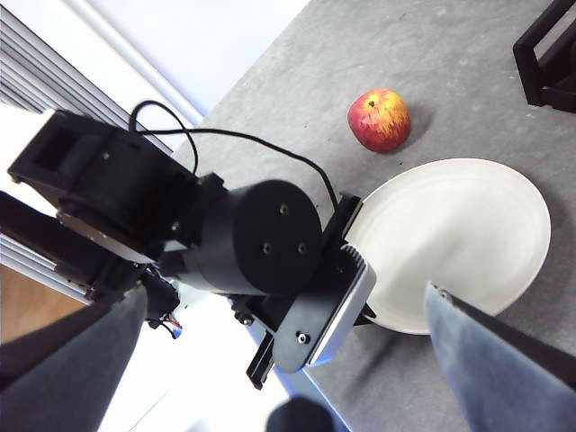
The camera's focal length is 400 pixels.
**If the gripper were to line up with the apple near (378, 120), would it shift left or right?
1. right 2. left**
1.

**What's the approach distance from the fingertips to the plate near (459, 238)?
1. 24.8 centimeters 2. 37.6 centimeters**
1.

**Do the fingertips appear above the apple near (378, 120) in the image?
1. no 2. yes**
1.

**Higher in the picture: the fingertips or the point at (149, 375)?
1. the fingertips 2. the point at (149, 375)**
1.

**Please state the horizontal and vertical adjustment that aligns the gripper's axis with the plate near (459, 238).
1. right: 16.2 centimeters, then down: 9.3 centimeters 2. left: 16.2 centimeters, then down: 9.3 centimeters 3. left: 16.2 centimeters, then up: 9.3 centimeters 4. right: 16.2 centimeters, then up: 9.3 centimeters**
1.

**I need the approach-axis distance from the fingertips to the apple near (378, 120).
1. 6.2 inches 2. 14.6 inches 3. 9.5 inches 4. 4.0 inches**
2.

